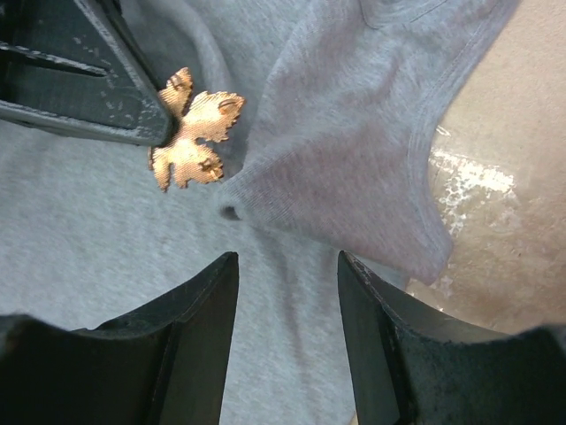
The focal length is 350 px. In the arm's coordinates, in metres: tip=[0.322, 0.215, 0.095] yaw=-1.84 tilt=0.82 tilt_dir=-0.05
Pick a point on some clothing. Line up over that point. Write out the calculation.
Clothing: pixel (348, 83)
Going straight down, the gripper lands at: (315, 235)
Error right in the image ≈ 0.023 m
Error up in the image ≈ 0.087 m
Image right, in the arm's axes = (cos(yaw), sin(yaw)) = (cos(-1.84), sin(-1.84)) = (-0.266, -0.964)
Image up, in the arm's axes = (-sin(yaw), cos(yaw)) = (0.964, -0.266)
Move = error right * image right + error up * image up = 0.023 * (-0.266, -0.964) + 0.087 * (0.964, -0.266) = (0.078, -0.045) m
Goal = tip + move = (0.322, 0.215) + (0.078, -0.045) = (0.400, 0.170) m
Distance to move = sqrt(0.078^2 + (-0.045)^2) = 0.090 m
Lined up before moving (within 0.02 m)? 0.090 >= 0.02, so no
